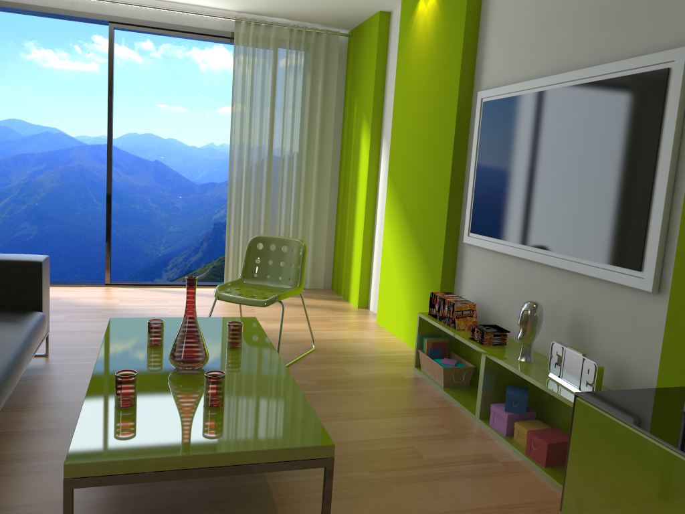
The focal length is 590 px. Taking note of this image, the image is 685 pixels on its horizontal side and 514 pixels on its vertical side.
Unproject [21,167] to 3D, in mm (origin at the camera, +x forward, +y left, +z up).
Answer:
(10569, 5726, 1591)

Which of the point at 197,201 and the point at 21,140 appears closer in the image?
the point at 21,140

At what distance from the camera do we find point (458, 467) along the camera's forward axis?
8.41ft

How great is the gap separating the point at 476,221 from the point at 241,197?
9.40 ft

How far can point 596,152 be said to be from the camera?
8.67ft

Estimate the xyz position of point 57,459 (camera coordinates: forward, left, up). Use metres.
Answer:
(2.40, 1.15, -0.82)

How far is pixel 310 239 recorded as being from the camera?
605cm

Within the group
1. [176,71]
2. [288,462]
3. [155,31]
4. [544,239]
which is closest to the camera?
[288,462]

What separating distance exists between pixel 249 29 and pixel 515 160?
133 inches

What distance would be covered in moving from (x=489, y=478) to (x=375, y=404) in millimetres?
850

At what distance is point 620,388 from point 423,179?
2096 mm

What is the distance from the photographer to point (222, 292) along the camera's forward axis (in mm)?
3793

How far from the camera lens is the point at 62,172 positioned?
10.9 m

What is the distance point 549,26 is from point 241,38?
3.33 metres

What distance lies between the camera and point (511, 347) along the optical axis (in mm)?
3114

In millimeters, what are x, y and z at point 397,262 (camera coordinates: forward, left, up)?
(4609, -429, -44)

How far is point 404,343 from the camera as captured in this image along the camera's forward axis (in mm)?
4446

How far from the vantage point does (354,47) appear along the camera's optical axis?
5785 millimetres

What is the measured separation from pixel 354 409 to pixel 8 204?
970 centimetres

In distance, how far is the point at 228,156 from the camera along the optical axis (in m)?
11.7

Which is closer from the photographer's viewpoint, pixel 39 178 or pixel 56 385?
pixel 56 385

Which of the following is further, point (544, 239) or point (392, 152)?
point (392, 152)

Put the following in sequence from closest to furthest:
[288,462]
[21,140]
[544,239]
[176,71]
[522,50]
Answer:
[288,462], [544,239], [522,50], [21,140], [176,71]
